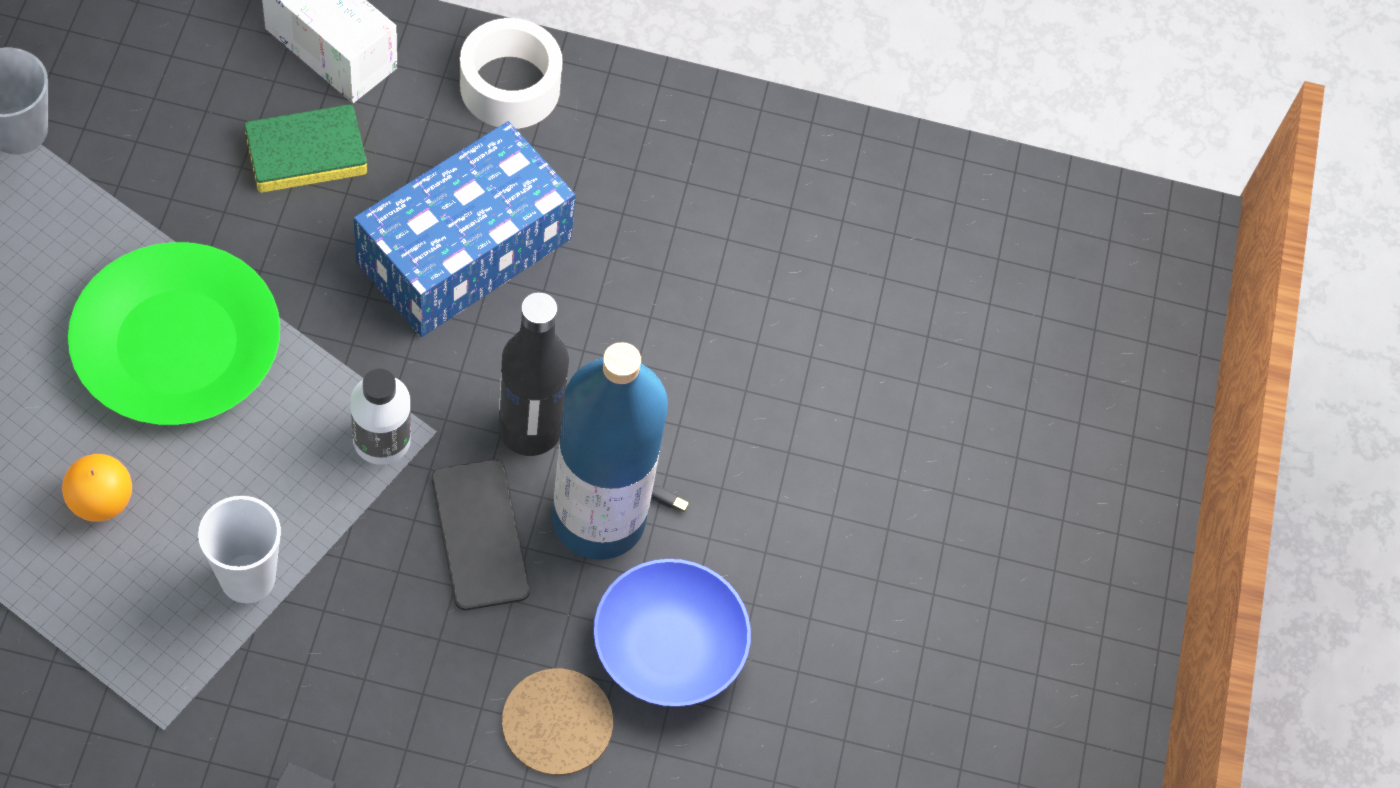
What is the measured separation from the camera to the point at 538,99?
2.353m

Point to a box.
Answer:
(464, 228)

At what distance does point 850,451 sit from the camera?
225.4 cm

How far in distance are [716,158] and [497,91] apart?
231mm

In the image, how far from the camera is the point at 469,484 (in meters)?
2.190

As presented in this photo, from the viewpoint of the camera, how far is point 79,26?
238.9 centimetres

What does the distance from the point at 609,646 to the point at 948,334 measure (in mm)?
479

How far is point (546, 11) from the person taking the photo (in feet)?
10.471

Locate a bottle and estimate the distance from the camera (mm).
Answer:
[533,380], 2090 mm

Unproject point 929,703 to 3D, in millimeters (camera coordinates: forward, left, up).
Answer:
(2144, -208, -281)

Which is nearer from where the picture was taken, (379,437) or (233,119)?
(379,437)

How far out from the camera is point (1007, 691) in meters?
2.157

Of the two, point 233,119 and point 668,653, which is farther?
point 233,119

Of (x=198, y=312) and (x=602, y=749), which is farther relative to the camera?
(x=198, y=312)

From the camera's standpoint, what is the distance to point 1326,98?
3253 mm

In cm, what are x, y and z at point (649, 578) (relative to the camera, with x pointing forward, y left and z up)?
(214.8, 4.6, -16.8)

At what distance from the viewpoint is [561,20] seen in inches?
125.48

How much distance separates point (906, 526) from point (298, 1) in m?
0.793

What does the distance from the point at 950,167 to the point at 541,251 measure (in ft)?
1.430
